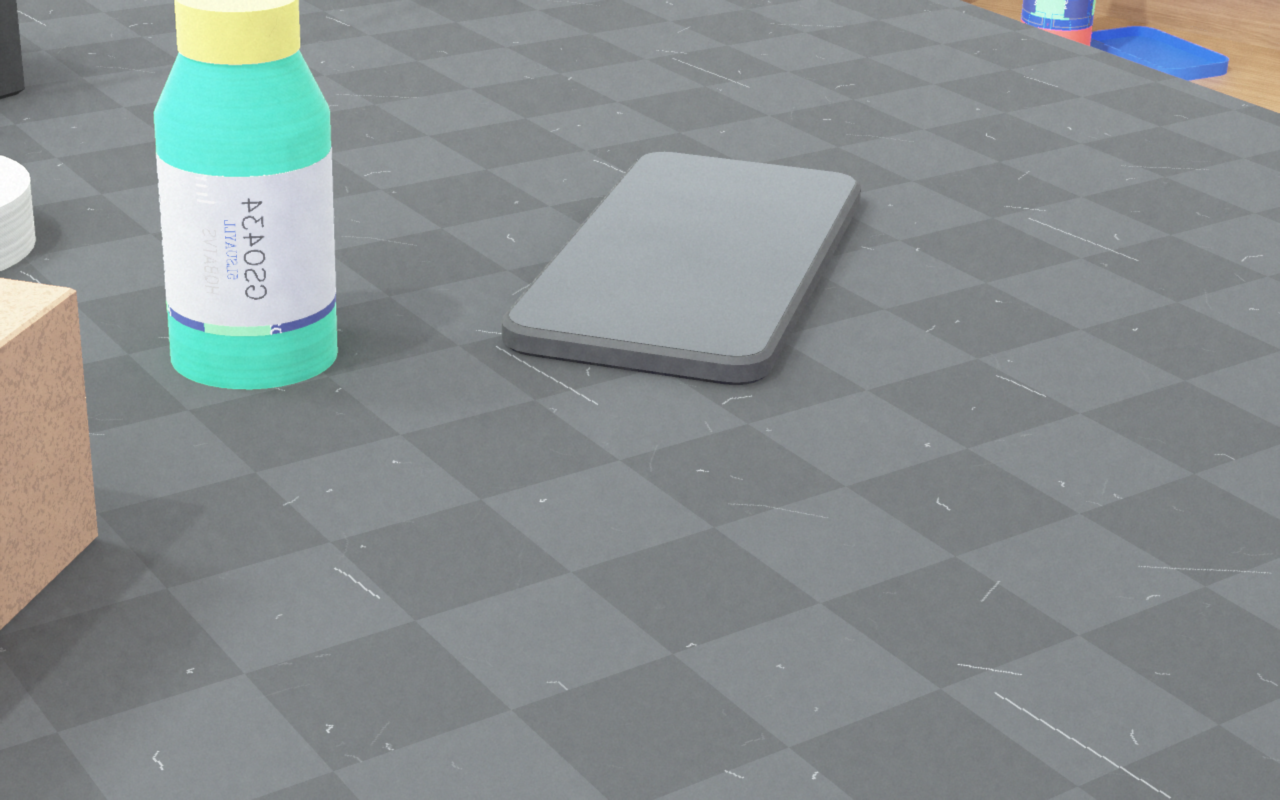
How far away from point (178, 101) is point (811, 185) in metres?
0.227

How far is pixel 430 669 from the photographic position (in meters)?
0.436

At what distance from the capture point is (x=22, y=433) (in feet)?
1.443

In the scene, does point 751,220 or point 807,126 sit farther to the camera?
point 807,126

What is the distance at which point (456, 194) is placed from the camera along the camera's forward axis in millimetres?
685

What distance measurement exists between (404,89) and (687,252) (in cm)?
19.9

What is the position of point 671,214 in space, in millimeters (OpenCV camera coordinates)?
(10, -56, 651)

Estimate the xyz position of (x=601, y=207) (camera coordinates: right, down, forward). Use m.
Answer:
(-0.012, -0.059, 0.655)

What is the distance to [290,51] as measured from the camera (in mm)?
528

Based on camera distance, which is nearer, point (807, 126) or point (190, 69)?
point (190, 69)

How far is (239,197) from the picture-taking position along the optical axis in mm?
528

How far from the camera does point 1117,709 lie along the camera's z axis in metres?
0.431

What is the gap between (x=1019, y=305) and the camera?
617 mm

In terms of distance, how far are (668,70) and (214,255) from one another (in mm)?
314

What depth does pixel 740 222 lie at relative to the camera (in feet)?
2.124

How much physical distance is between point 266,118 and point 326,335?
0.064 metres

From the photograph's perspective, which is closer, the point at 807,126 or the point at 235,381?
the point at 235,381

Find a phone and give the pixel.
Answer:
[687,269]
